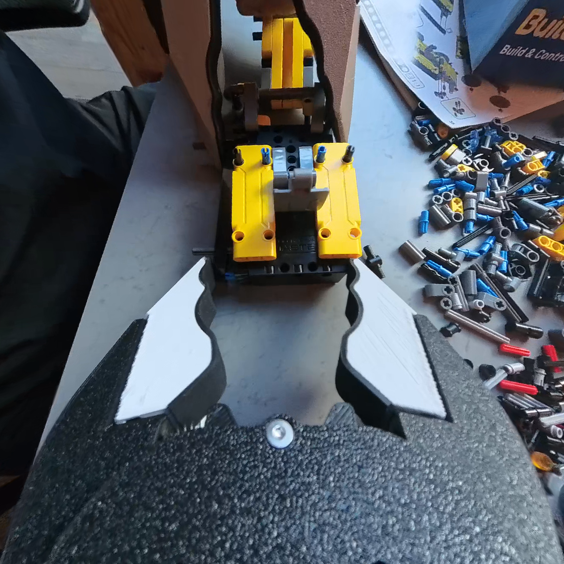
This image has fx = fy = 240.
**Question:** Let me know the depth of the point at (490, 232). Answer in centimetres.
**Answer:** Approximately 16.7 cm.

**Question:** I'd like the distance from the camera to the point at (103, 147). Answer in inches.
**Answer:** That's 9.3 in.

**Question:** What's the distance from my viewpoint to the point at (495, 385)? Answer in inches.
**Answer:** I'd estimate 5.6 in.

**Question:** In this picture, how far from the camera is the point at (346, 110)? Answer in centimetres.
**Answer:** Its depth is about 14.3 cm.

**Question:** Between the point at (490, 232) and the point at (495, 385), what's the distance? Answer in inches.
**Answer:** About 4.0 in, straight-line.

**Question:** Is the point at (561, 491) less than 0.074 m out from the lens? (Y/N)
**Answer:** N

